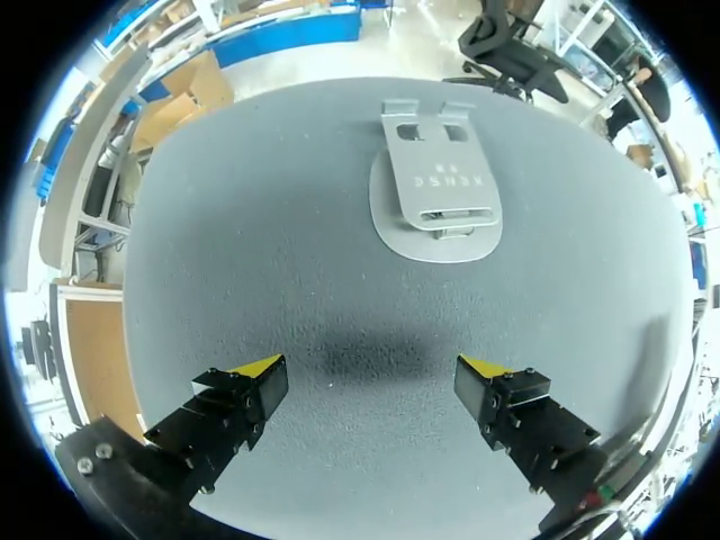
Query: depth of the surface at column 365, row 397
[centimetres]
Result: It's about 12.4 cm away.
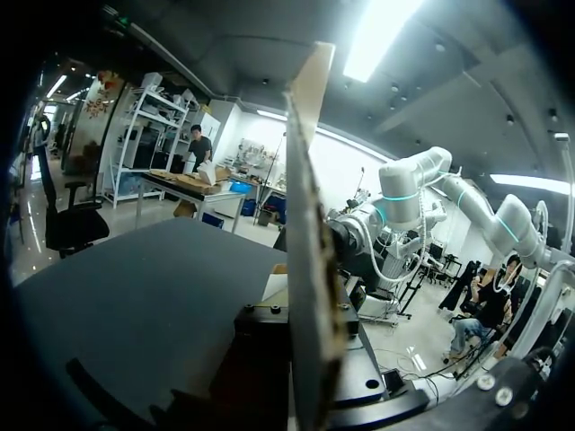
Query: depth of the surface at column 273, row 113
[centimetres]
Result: It's about 406.6 cm away.
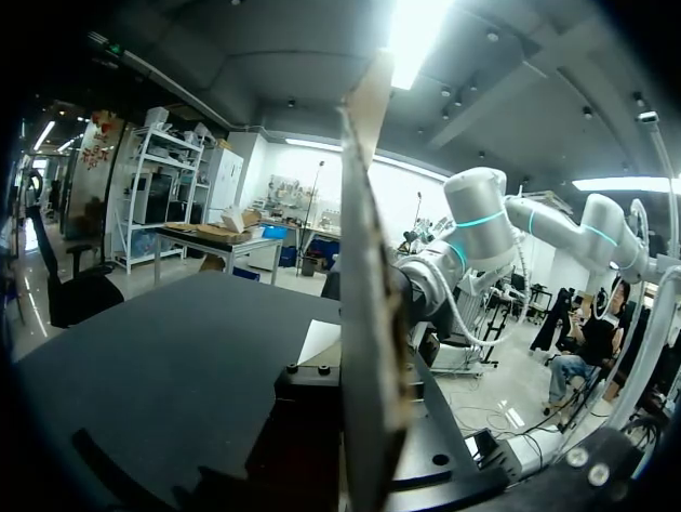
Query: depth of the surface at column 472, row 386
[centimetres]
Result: It's about 138.9 cm away.
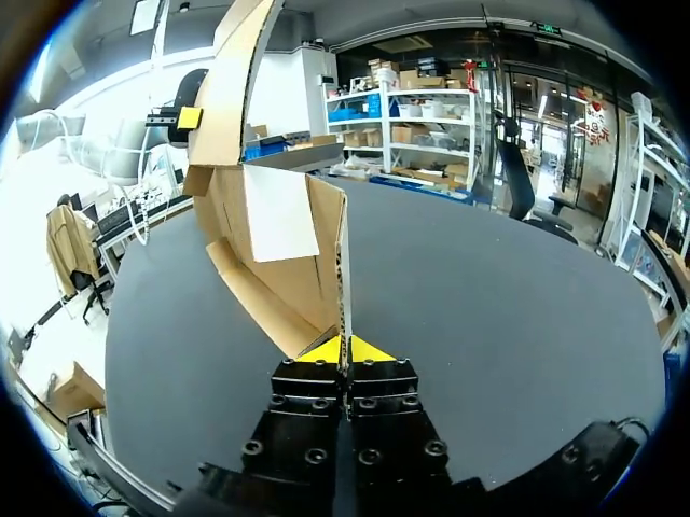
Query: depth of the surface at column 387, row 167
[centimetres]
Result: It's about 280.5 cm away.
